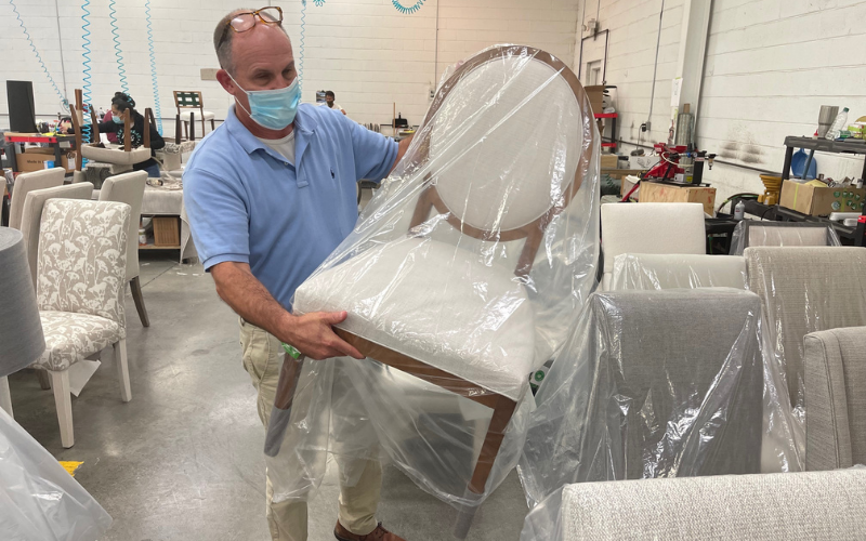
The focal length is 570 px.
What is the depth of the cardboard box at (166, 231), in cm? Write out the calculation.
Endpoints: (166, 215), (166, 247)
Actual size: about 25.9 cm
Size in the image = 247 - 215 = 32 px
Depth = focal length * actual size / size in the image = 570 * 25.9 / 32 = 461.3 cm
